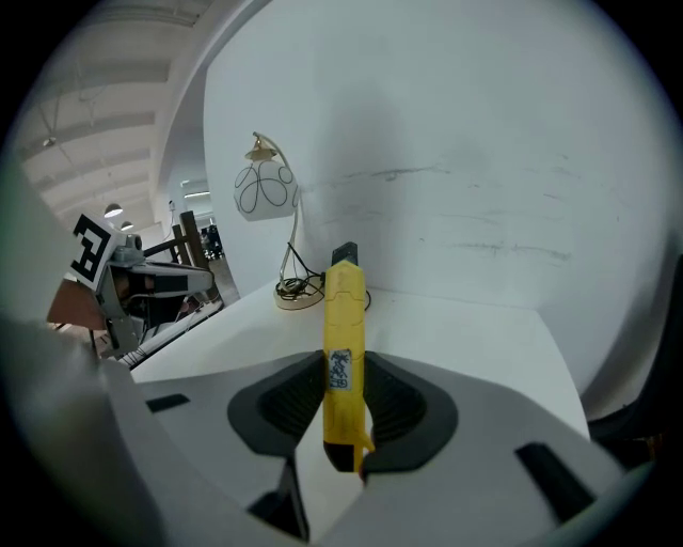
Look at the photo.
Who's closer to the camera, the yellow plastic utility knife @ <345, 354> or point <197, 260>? the yellow plastic utility knife @ <345, 354>
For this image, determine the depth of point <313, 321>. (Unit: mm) approx. 351 mm
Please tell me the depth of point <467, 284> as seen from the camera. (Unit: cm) approx. 31.6 cm
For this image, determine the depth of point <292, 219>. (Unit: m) approx. 0.489 m
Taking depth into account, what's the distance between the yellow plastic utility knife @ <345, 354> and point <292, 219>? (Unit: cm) approx. 47.9 cm
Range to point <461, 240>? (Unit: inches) approx. 11.5 in
